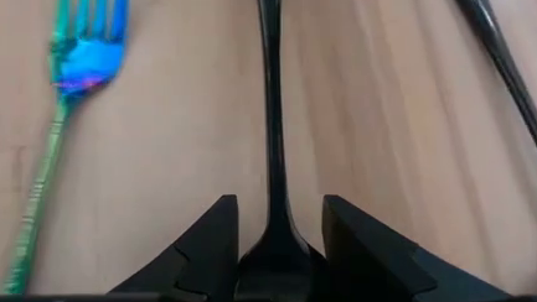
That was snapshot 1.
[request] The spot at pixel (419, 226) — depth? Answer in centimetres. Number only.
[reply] 13.0
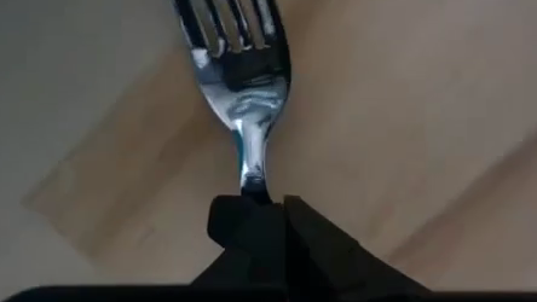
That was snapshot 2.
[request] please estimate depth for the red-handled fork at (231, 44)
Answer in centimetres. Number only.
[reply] 10.3
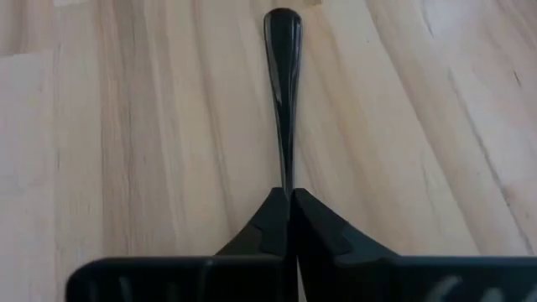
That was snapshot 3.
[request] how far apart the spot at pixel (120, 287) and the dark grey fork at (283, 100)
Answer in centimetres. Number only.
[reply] 9.7
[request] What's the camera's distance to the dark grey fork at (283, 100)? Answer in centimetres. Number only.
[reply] 11.9
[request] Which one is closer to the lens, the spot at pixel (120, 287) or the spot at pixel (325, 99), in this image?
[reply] spot at pixel (120, 287)
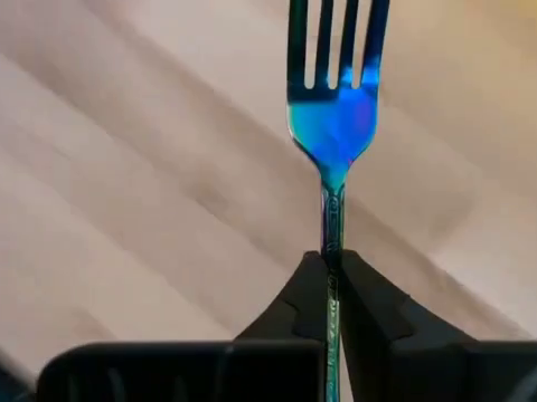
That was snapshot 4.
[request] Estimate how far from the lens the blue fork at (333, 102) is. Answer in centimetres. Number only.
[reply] 9.5
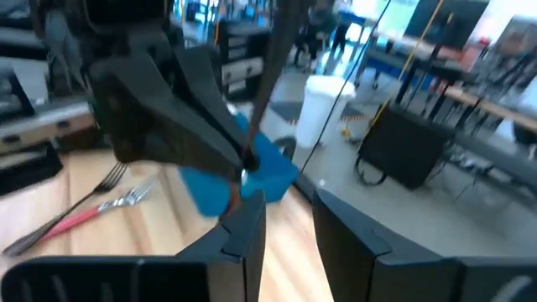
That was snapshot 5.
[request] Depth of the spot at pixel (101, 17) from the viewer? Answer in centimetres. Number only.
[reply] 14.2
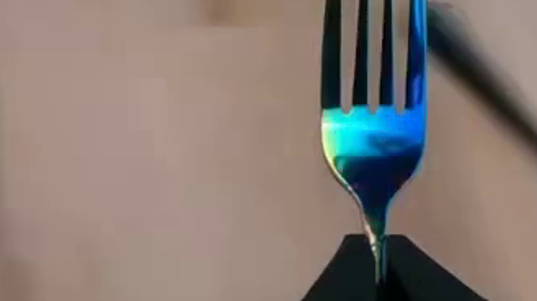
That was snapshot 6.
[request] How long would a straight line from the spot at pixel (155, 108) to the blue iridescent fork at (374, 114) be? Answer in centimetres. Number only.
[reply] 8.8
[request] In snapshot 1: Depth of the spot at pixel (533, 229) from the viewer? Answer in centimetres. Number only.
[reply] 13.6
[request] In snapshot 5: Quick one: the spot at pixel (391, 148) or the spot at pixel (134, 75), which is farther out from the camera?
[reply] spot at pixel (391, 148)
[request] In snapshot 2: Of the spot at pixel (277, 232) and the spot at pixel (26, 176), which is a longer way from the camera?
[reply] spot at pixel (26, 176)
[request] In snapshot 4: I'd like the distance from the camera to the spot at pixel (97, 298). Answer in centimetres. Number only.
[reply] 19.2
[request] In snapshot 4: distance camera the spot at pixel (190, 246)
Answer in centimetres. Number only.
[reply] 17.7
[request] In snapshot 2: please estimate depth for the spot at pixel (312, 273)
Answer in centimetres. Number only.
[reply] 7.3
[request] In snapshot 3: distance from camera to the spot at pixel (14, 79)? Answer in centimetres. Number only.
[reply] 12.5
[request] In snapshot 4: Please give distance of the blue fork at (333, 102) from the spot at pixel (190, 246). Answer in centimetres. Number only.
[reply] 10.9
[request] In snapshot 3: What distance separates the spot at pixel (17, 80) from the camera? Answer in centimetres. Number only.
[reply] 12.5
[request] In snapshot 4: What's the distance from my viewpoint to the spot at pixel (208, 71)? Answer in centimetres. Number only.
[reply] 16.4
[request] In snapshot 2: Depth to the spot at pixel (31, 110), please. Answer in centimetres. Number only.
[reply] 10.8
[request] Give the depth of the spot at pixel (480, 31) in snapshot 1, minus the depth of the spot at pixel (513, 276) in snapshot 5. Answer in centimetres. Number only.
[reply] 12.1
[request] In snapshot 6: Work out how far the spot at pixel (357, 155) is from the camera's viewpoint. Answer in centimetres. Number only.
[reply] 11.0
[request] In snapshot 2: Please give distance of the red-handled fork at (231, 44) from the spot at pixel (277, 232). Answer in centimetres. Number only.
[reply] 5.2
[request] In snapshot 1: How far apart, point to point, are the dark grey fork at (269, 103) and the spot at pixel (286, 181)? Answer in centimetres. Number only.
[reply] 2.7
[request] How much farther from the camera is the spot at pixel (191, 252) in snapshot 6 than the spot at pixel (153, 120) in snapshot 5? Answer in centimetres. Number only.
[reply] 2.9
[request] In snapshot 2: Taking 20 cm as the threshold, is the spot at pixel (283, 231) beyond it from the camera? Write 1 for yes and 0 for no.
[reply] 0
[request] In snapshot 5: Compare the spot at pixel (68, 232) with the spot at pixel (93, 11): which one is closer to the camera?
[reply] spot at pixel (93, 11)
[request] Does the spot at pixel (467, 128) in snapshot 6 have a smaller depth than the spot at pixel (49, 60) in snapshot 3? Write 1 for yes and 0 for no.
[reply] 0
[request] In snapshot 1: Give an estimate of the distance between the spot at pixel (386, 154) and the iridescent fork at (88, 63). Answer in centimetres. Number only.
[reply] 10.1
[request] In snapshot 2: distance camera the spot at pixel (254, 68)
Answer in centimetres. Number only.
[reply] 10.4
